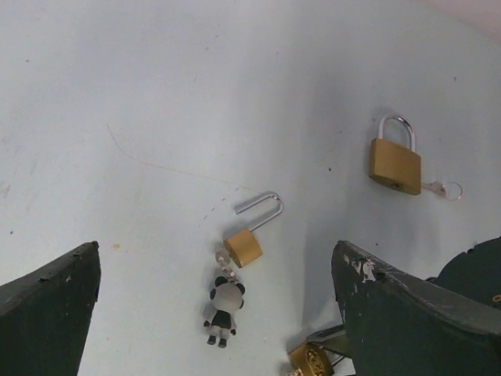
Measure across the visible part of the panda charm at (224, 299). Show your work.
Real size ~ 3.0 cm
Edges: (210, 296), (243, 303)
Apparent size = sqrt((243 - 210)**2 + (303 - 296)**2) = 34 px
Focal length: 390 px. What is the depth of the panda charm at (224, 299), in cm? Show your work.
Depth = focal length * real size / apparent size = 390 * 3.0 / 34 = 34.4 cm
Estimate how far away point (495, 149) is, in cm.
54.2
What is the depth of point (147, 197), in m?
0.36
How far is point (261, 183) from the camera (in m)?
0.40
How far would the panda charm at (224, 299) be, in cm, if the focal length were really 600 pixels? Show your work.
Depth = focal length * real size / apparent size = 600 * 3.0 / 34 = 52.9 cm
